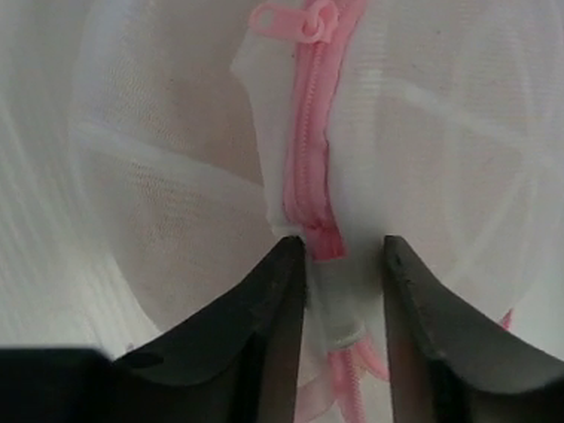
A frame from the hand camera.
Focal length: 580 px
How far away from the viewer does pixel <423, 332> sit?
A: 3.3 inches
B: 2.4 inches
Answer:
A
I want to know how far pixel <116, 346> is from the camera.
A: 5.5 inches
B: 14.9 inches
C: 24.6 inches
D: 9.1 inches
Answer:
D
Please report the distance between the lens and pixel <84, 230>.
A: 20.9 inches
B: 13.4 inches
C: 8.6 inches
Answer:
C
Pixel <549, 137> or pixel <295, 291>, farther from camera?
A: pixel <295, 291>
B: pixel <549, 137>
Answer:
B
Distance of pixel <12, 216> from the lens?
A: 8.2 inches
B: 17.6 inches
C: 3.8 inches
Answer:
A
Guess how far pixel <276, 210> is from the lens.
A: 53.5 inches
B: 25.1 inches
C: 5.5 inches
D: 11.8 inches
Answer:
C
